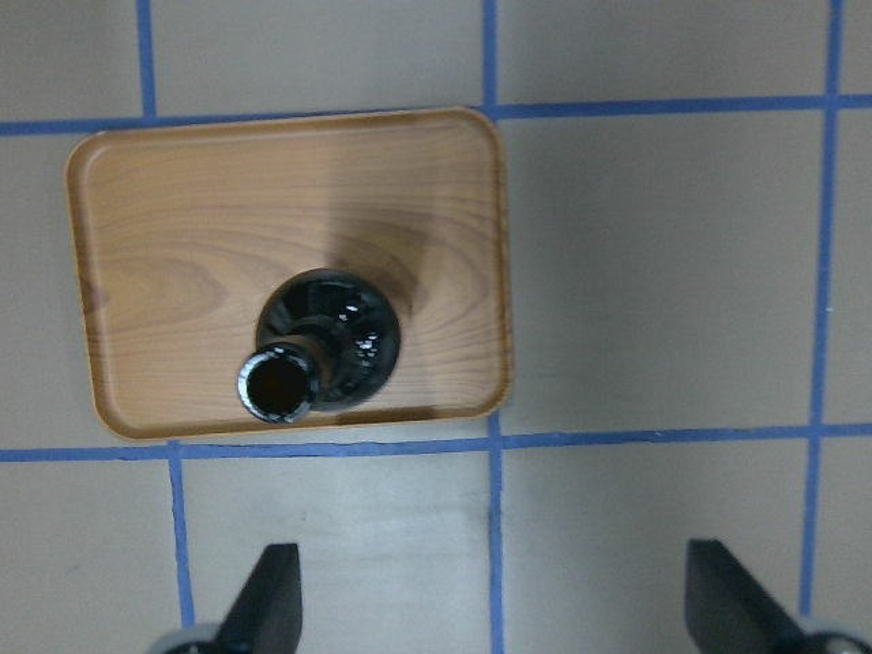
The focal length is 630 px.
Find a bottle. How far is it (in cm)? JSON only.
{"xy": [329, 327], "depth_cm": 34.4}
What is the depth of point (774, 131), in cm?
44.9
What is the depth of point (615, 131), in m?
0.450
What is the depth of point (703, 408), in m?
0.474
